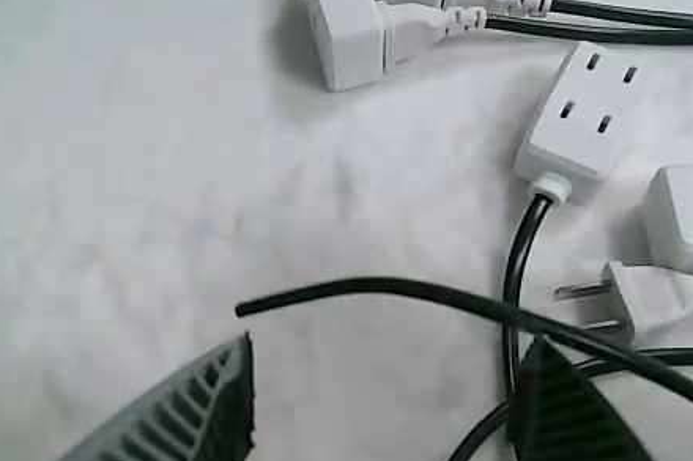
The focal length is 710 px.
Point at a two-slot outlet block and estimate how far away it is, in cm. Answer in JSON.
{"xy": [586, 114], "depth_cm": 22.2}
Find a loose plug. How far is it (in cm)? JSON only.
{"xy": [655, 301], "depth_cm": 19.8}
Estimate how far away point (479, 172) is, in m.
0.239
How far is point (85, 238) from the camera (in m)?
0.244
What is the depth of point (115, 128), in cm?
26.6
